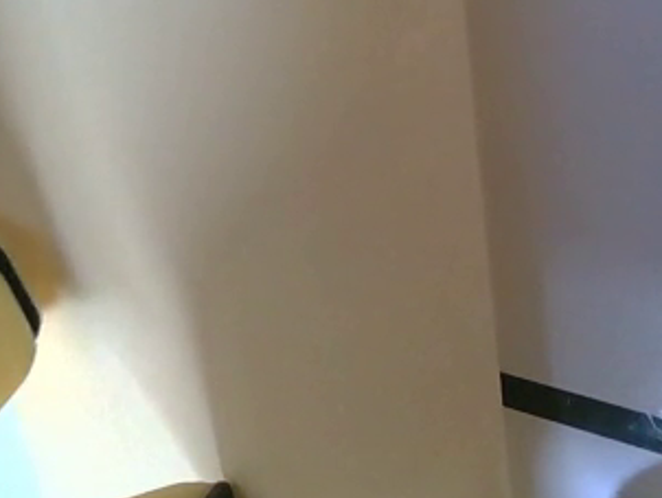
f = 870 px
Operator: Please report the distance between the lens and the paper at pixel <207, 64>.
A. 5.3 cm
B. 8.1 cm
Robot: B.
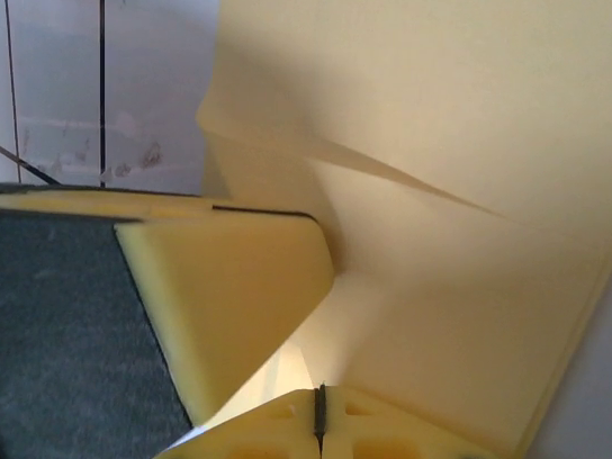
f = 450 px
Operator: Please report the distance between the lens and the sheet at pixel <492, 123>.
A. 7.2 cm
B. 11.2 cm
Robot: A.
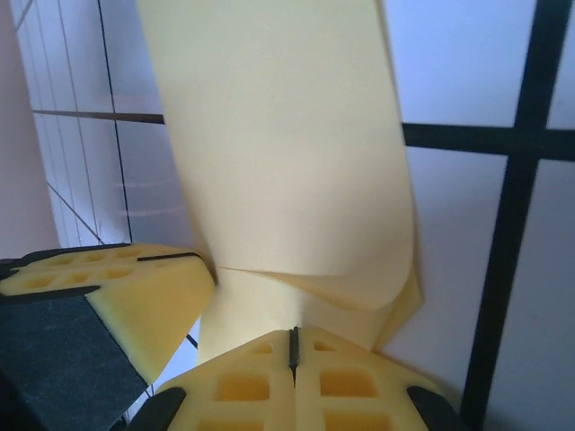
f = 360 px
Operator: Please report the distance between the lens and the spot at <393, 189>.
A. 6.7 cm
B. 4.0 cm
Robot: A.
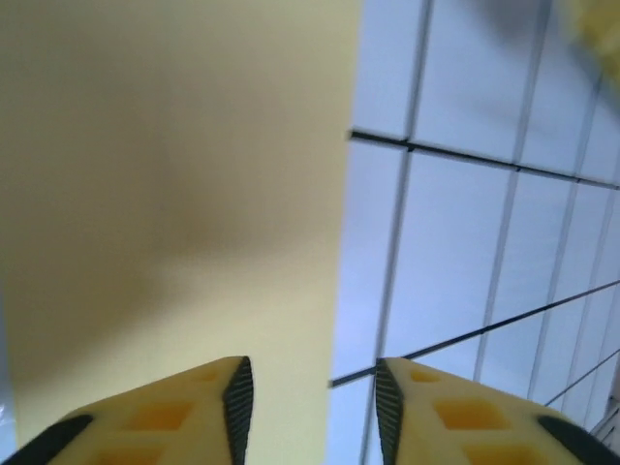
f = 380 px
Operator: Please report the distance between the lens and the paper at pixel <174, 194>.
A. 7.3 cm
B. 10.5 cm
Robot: B.
